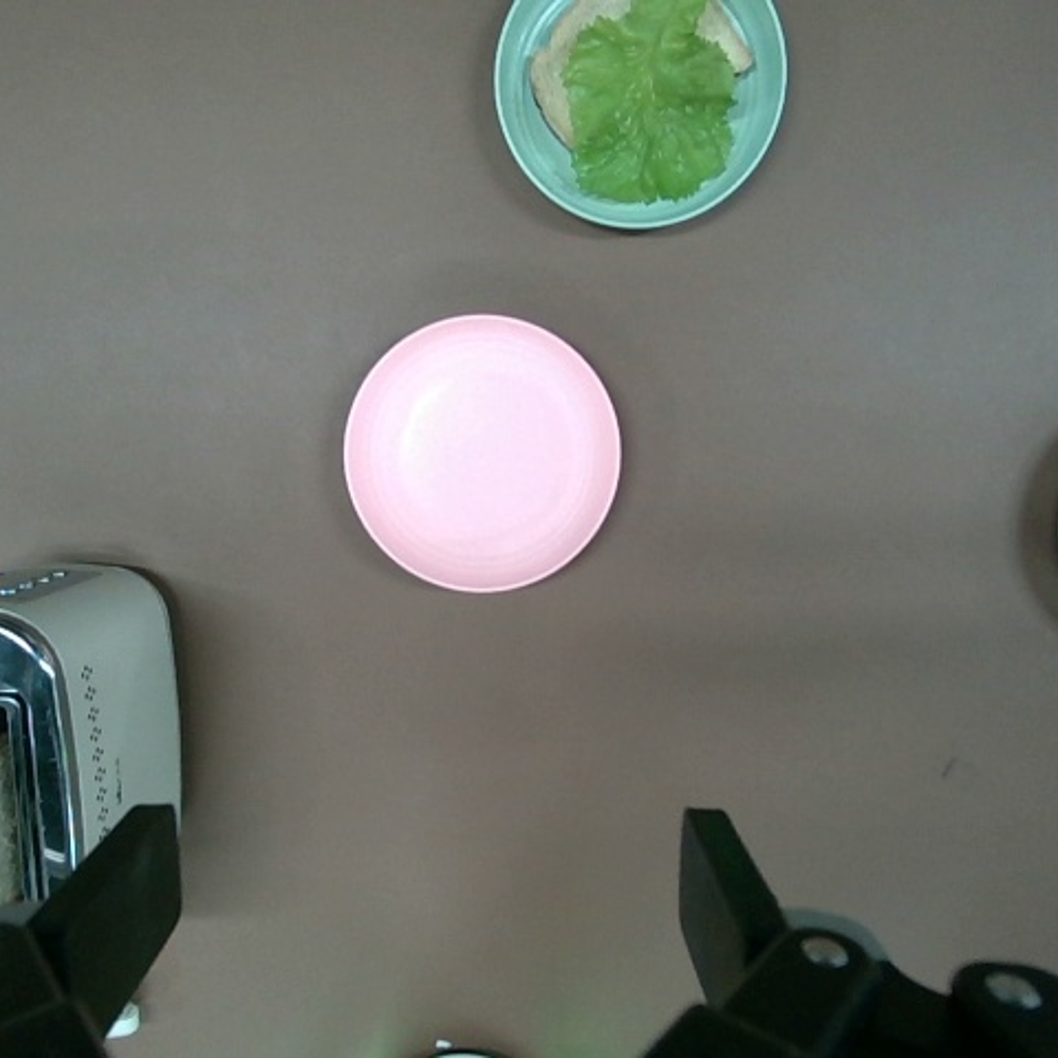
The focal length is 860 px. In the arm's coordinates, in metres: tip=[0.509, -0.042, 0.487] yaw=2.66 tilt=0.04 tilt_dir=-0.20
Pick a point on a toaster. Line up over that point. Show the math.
Toaster: pixel (47, 660)
Going straight down, the gripper lands at: (493, 558)
Gap right in the image: about -0.255 m
Gap up in the image: about -0.035 m
Image right, in the arm's axes = (cos(yaw), sin(yaw)) = (cos(2.66), sin(2.66)) = (-0.886, 0.463)
Image up, in the arm's axes = (-sin(yaw), cos(yaw)) = (-0.463, -0.886)
Move = gap right * image right + gap up * image up = -0.255 * (-0.886, 0.463) + (-0.035) * (-0.463, -0.886) = (0.242, -0.087) m
New position = tip + move = (0.509, -0.042) + (0.242, -0.087) = (0.751, -0.129) m
Length of the move = sqrt(0.242^2 + (-0.087)^2) = 0.257 m
Already lined up (within 0.02 m)? 0.257 >= 0.02, so no
